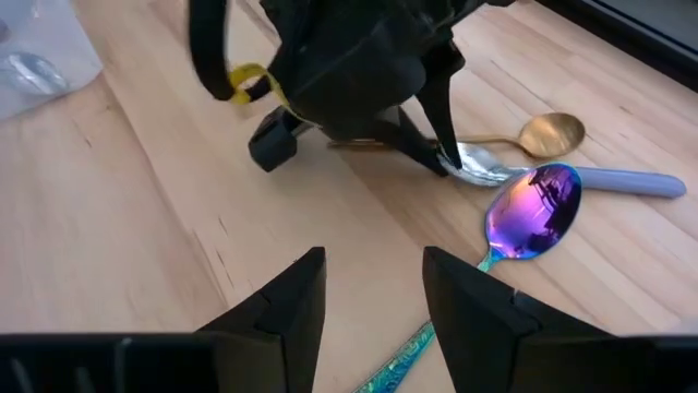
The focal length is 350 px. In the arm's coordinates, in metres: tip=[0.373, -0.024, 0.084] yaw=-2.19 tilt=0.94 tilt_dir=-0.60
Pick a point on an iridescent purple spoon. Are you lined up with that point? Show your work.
Iridescent purple spoon: at (534, 207)
Going straight down, the gripper lands at: (369, 331)
Offset right in the picture: about 0.098 m
Offset up in the picture: about 0.065 m
Picture right, in the arm's axes = (cos(yaw), sin(yaw)) = (cos(-2.19), sin(-2.19)) = (-0.580, -0.814)
Picture up, in the arm's axes = (-sin(yaw), cos(yaw)) = (0.814, -0.580)
Move = offset right * picture right + offset up * picture up = 0.098 * (-0.580, -0.814) + 0.065 * (0.814, -0.580) = (-0.004, -0.117) m
Target = tip + move = (0.373, -0.024) + (-0.004, -0.117) = (0.369, -0.141) m
Length of the move = sqrt((-0.004)^2 + (-0.117)^2) = 0.117 m
Lined up (within 0.02 m)? 0.117 >= 0.02, so no
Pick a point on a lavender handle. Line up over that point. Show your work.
Lavender handle: at (644, 183)
Going straight down, the gripper lands at: (369, 331)
Offset right in the picture: about 0.185 m
Offset up in the picture: about 0.092 m
Picture right, in the arm's axes = (cos(yaw), sin(yaw)) = (cos(-2.19), sin(-2.19)) = (-0.580, -0.814)
Picture up, in the arm's axes = (-sin(yaw), cos(yaw)) = (0.814, -0.580)
Move = offset right * picture right + offset up * picture up = 0.185 * (-0.580, -0.814) + 0.092 * (0.814, -0.580) = (-0.032, -0.204) m
Target = tip + move = (0.373, -0.024) + (-0.032, -0.204) = (0.341, -0.228) m
Length of the move = sqrt((-0.032)^2 + (-0.204)^2) = 0.206 m
Already lined up (within 0.02 m)? 0.206 >= 0.02, so no
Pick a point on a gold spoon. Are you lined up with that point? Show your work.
Gold spoon: at (551, 135)
Going straight down, the gripper lands at: (369, 331)
Offset right in the picture: about 0.141 m
Offset up in the picture: about 0.141 m
Picture right, in the arm's axes = (cos(yaw), sin(yaw)) = (cos(-2.19), sin(-2.19)) = (-0.580, -0.814)
Picture up, in the arm's axes = (-sin(yaw), cos(yaw)) = (0.814, -0.580)
Move = offset right * picture right + offset up * picture up = 0.141 * (-0.580, -0.814) + 0.141 * (0.814, -0.580) = (0.033, -0.197) m
Target = tip + move = (0.373, -0.024) + (0.033, -0.197) = (0.406, -0.221) m
Length of the move = sqrt(0.033^2 + (-0.197)^2) = 0.200 m
Lined up (within 0.02 m)? 0.200 >= 0.02, so no
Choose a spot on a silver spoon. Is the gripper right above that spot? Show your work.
Silver spoon: at (29, 72)
Going straight down, the gripper lands at: (369, 331)
Offset right in the picture: about -0.247 m
Offset up in the picture: about 0.174 m
Picture right, in the arm's axes = (cos(yaw), sin(yaw)) = (cos(-2.19), sin(-2.19)) = (-0.580, -0.814)
Picture up, in the arm's axes = (-sin(yaw), cos(yaw)) = (0.814, -0.580)
Move = offset right * picture right + offset up * picture up = -0.247 * (-0.580, -0.814) + 0.174 * (0.814, -0.580) = (0.285, 0.100) m
Target = tip + move = (0.373, -0.024) + (0.285, 0.100) = (0.658, 0.076) m
Length of the move = sqrt(0.285^2 + 0.100^2) = 0.302 m
Lined up (within 0.02 m)? 0.302 >= 0.02, so no
